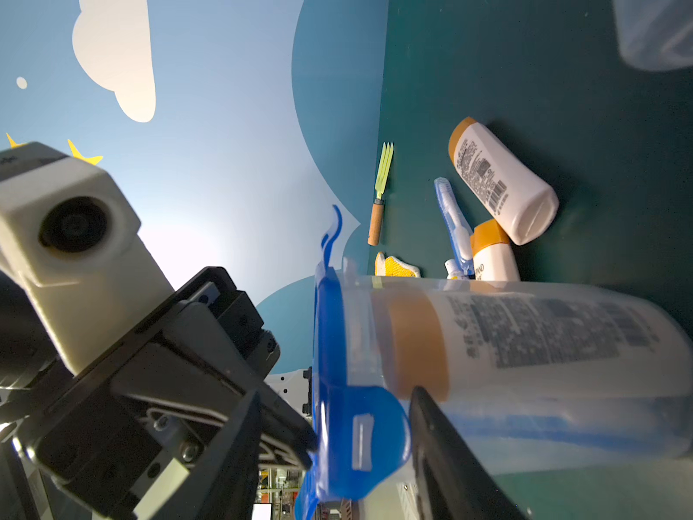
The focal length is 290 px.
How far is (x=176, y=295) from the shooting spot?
0.495 feet

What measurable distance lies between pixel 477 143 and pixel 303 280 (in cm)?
62.7

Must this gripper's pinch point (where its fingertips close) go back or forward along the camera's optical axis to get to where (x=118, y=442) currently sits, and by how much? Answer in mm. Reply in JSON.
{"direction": "forward", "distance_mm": 24}

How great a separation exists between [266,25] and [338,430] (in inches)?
28.11

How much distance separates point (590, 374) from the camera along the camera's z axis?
0.114 metres

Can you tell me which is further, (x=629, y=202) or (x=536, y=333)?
(x=629, y=202)

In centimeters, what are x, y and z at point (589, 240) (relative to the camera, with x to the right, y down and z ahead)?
(12.9, -1.0, 16.3)

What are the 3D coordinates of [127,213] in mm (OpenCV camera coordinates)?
(-81, -16, 102)

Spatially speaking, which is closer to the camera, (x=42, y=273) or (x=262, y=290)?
(x=42, y=273)

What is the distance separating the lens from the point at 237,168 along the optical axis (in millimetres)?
665

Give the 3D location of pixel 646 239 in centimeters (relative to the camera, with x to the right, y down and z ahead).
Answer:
(13.4, -0.9, 13.8)

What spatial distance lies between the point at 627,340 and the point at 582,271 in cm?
5.5

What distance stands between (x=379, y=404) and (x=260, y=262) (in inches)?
27.81

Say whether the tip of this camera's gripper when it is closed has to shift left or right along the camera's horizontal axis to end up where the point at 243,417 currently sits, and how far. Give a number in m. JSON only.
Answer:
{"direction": "left", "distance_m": 0.023}

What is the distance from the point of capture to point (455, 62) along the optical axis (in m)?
0.300

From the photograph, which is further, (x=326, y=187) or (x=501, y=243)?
(x=326, y=187)

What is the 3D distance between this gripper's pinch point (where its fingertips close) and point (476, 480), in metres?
0.046

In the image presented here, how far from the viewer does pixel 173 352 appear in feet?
0.396

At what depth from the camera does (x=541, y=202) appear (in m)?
0.176

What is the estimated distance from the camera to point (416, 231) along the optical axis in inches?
16.00

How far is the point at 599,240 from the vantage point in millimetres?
158

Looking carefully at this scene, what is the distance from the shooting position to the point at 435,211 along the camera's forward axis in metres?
0.347

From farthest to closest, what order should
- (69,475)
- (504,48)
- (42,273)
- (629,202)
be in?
1. (504,48)
2. (629,202)
3. (69,475)
4. (42,273)

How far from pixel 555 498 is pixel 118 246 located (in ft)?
0.873

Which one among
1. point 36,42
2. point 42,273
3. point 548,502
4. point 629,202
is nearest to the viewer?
point 42,273

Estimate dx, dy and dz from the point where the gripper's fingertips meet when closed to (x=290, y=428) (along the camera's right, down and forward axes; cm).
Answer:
(-1.4, 0.7, 0.3)

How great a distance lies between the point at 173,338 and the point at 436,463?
0.351 ft
